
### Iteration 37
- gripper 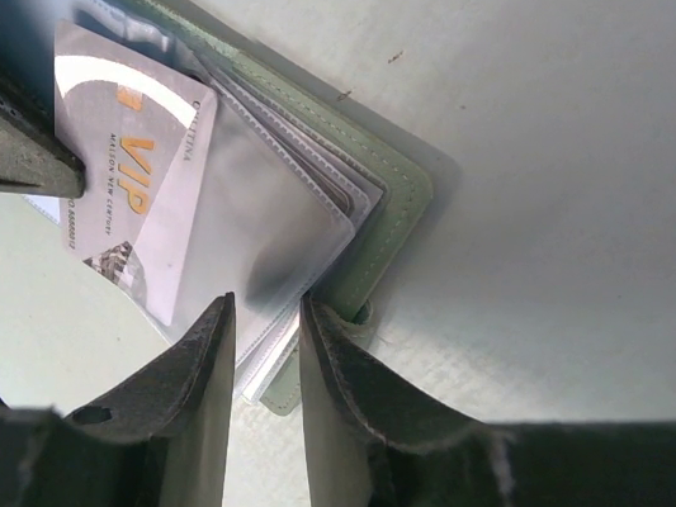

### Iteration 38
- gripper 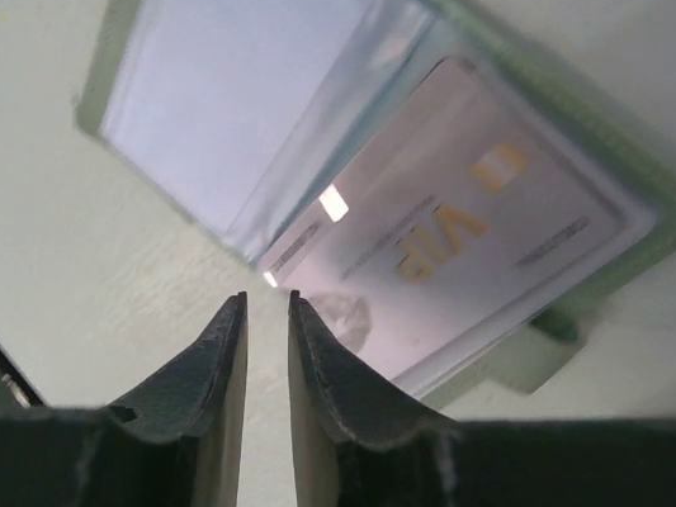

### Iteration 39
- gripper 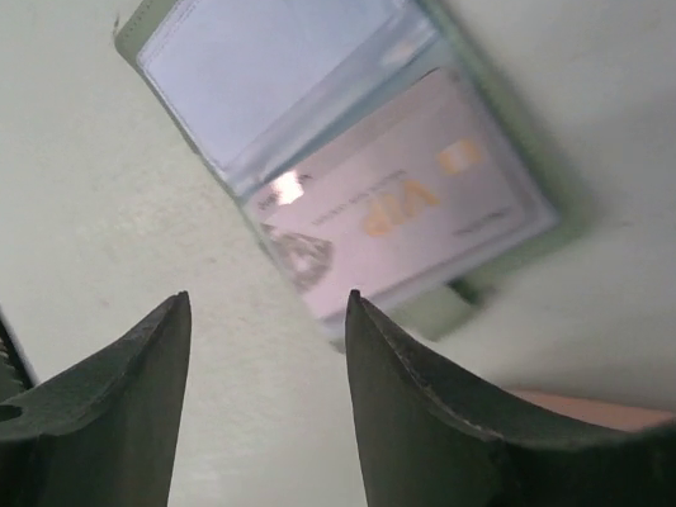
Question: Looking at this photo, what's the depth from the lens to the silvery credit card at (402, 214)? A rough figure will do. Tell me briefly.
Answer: Close to 184 millimeters.

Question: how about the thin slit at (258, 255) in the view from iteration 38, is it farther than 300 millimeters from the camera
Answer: No.

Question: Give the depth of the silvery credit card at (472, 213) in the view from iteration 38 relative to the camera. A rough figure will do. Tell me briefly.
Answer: 140 millimeters, roughly.

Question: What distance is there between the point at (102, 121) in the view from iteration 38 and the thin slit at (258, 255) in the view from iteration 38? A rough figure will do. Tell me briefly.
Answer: roughly 75 millimeters

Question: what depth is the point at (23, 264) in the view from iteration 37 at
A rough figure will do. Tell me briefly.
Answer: Close to 237 millimeters.

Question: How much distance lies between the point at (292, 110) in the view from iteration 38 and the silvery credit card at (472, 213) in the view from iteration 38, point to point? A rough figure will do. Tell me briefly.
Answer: Around 57 millimeters.

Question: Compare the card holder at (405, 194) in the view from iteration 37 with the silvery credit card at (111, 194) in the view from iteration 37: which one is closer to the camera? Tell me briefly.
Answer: The card holder sits closer.

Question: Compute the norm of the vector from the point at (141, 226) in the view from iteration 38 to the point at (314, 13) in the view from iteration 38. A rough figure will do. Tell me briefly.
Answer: Approximately 108 millimeters.

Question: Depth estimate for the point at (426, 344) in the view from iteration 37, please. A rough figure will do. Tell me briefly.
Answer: Roughly 145 millimeters from the viewpoint.

